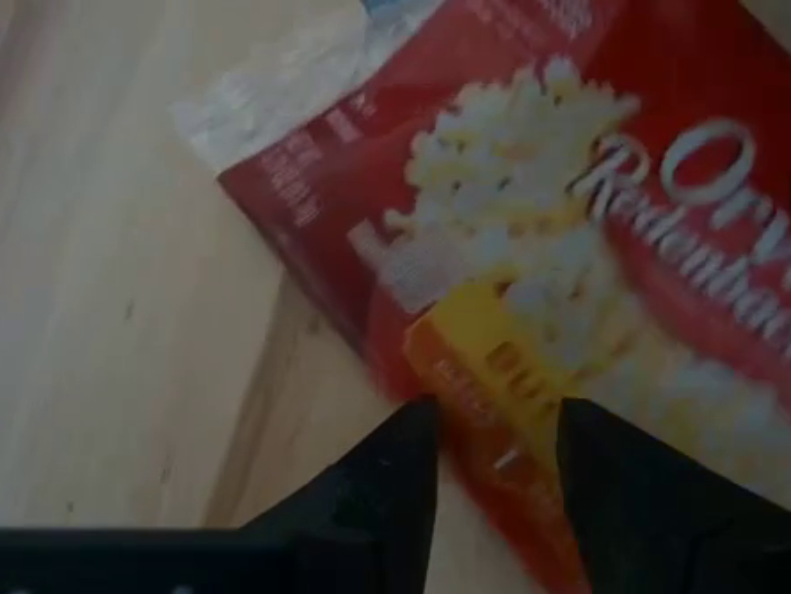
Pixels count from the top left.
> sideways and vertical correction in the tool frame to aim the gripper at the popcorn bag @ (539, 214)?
0.7 cm right and 3.7 cm up.
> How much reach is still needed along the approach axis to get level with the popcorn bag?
Approx. 1.7 cm.
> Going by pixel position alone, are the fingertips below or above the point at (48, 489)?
Above.
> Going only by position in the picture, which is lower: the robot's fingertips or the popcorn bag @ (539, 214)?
The robot's fingertips.
